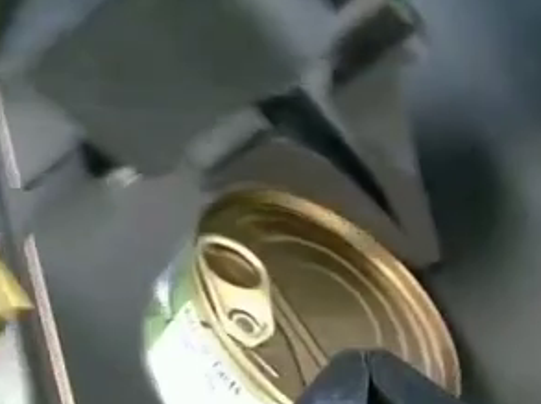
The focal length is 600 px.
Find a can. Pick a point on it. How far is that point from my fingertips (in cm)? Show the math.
Where the fingertips would meet: pixel (370, 371), depth: about 10.9 cm
Can: pixel (283, 290), depth: about 17.8 cm
Forward = object depth - fingertip depth = 17.8 - 10.9 = 6.9 cm
Right of the fingertips: about -1.9 cm
Down from the fingertips: about -1.2 cm
Distance = sqrt(forward^2 + right^2 + down^2) = sqrt(6.9^2 + (-1.9)^2 + (-1.2)^2) = 7.3 cm
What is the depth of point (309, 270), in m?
0.185
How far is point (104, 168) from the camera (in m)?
0.173
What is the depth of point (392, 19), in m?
0.157
